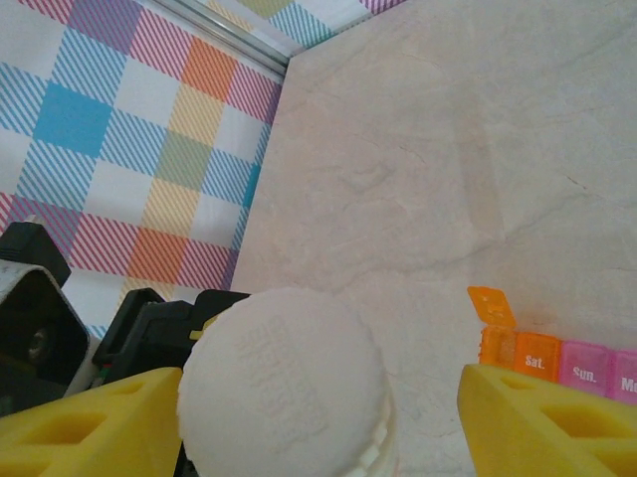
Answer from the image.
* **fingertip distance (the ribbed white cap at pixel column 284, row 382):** 2 cm
